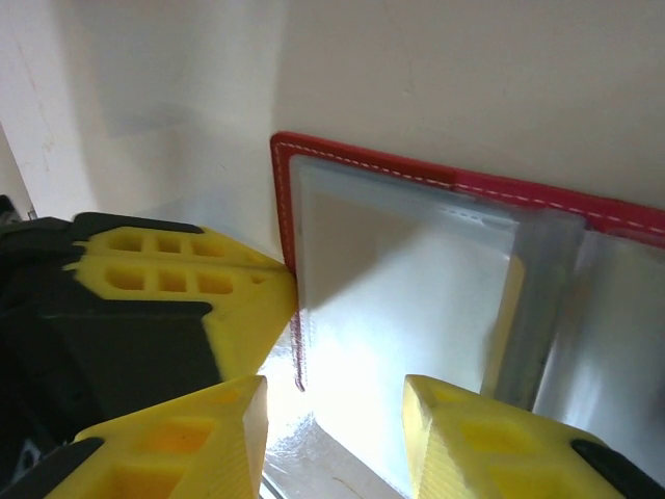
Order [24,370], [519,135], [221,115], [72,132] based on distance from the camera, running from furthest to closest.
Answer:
[72,132] → [221,115] → [24,370] → [519,135]

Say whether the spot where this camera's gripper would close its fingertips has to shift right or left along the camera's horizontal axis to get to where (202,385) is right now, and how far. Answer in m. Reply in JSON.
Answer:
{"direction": "left", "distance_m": 0.037}

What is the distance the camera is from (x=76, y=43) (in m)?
0.210

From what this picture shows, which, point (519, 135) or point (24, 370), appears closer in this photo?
point (519, 135)

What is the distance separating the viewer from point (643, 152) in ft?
0.203

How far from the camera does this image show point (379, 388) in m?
0.120

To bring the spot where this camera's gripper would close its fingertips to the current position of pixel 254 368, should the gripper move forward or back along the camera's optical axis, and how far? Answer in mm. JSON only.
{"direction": "forward", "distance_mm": 29}

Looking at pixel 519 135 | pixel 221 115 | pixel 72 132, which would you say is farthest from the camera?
pixel 72 132

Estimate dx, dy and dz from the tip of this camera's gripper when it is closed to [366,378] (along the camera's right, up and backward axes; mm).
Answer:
(9, -5, -29)

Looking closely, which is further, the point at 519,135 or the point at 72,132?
the point at 72,132

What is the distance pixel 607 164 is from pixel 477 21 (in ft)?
0.109

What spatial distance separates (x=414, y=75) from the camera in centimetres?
8.4

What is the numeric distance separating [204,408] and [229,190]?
0.316 feet

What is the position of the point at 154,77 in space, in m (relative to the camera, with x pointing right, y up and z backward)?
(-0.071, 0.069, -0.163)

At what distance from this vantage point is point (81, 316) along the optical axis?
9.3 centimetres

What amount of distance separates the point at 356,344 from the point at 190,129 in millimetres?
104

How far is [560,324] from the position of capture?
0.250 feet

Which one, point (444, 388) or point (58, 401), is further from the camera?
point (58, 401)

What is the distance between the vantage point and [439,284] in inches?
3.49

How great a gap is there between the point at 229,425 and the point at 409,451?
0.040 metres

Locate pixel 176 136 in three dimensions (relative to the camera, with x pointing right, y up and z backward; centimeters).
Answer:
(-6.4, 4.7, -16.8)

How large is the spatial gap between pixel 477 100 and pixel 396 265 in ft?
0.130

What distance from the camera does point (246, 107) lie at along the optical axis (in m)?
0.127

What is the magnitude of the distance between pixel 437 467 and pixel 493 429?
0.013 metres

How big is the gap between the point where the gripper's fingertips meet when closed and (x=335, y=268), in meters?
0.035

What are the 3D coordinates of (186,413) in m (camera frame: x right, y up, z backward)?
(-0.025, -0.029, -0.072)

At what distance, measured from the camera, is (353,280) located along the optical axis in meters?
0.110
